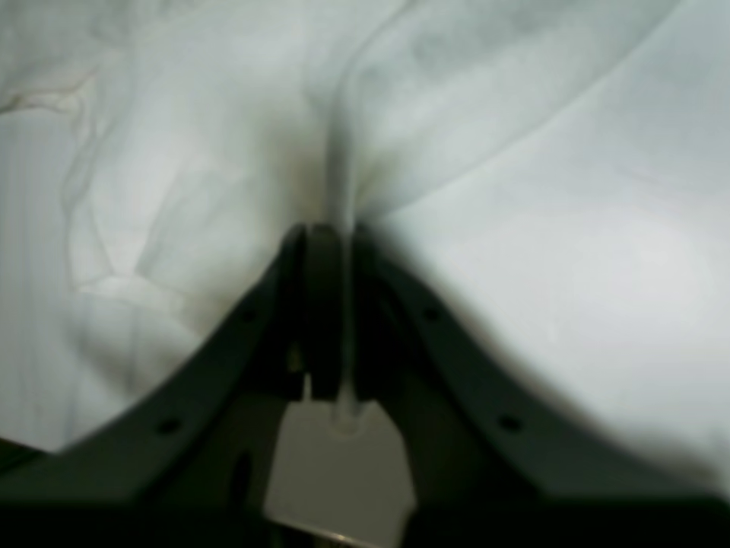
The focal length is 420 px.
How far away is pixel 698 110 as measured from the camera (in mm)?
116

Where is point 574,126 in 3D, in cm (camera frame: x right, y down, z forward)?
(5.7, -4.0, 11.8)

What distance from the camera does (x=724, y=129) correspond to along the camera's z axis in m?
0.11

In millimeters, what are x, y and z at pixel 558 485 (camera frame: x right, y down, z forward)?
(22, 24, 49)

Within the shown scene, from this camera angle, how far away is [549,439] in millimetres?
57

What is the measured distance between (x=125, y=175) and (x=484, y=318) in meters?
0.17

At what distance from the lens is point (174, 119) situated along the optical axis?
0.567 ft

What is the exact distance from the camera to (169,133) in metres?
0.17

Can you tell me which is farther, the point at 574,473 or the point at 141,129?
the point at 141,129

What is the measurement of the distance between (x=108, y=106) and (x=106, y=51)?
0.078 feet

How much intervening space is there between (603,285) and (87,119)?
22.4 centimetres

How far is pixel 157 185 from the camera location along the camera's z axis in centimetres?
18.0

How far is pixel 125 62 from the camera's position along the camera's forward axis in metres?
0.18

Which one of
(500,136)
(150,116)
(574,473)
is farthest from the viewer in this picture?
(150,116)

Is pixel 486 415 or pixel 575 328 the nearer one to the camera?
pixel 486 415

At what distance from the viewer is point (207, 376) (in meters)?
0.07

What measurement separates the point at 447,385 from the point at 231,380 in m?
0.03

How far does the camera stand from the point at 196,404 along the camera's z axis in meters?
0.06

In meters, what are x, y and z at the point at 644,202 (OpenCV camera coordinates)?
(0.078, -0.020, 0.122)

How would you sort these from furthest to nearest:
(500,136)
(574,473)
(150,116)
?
(150,116) → (500,136) → (574,473)

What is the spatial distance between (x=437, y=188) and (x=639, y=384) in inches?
3.27

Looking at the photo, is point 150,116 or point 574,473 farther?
point 150,116
